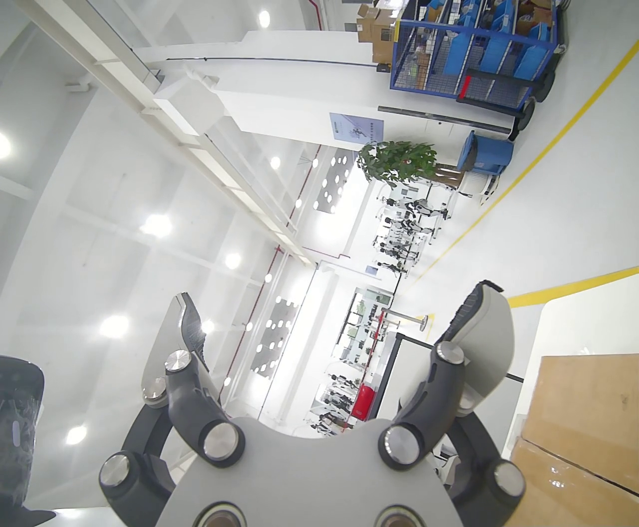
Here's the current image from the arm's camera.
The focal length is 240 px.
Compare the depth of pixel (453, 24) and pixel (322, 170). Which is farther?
That's pixel (322, 170).
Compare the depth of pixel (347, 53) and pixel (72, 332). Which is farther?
That's pixel (72, 332).
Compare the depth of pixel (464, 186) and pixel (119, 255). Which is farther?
That's pixel (119, 255).
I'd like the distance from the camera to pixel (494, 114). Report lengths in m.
Approximately 2.87 m.
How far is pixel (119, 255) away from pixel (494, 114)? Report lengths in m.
About 6.48 m apart.
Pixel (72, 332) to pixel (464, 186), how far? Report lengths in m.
roughly 6.67 m
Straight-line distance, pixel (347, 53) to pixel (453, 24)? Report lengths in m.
Somewhere around 1.53 m.
